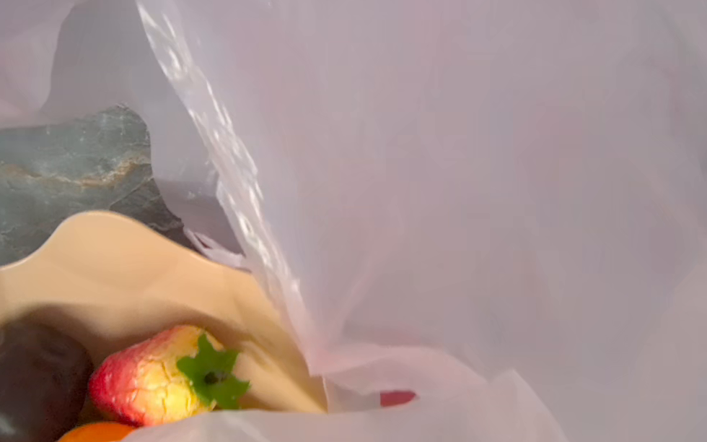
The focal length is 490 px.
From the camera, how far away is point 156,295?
25.6 centimetres

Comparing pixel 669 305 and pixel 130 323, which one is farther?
pixel 669 305

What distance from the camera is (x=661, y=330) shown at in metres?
0.29

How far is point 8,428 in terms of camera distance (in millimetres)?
216

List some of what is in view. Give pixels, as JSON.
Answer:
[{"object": "bag", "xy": [469, 149]}]

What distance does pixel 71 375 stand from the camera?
241mm

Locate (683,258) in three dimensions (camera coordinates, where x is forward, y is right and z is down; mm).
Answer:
(302, 214, 23)

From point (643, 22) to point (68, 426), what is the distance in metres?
0.39

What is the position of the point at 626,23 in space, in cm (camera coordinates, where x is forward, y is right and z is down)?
(31.1, 17.9, -11.9)

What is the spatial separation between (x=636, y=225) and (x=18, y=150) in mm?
379

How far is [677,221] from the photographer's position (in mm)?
303

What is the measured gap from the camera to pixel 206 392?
0.739ft

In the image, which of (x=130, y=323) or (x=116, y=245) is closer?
(x=116, y=245)

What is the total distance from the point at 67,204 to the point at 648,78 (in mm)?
369

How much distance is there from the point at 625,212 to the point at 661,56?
0.10m

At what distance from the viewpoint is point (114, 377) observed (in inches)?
9.08

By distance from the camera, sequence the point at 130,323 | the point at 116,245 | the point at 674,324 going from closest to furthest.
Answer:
the point at 116,245 → the point at 130,323 → the point at 674,324

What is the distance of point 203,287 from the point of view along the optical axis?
250mm
